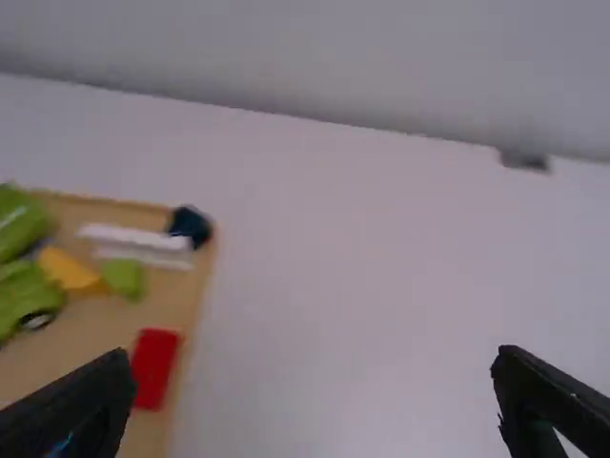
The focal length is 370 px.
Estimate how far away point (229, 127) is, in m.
0.475
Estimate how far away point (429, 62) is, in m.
0.424
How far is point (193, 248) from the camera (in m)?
0.379
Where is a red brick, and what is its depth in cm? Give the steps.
Position in the image: (154, 366)
Opposite edges: (140, 408), (160, 328)
Apparent size = √((160 - 140)² + (408 - 328)²) = 82 px
True size ≈ 6.5 cm
Distance from the camera = focal length · true size / apparent size = 370 · 6.5 / 82 = 29.3 cm
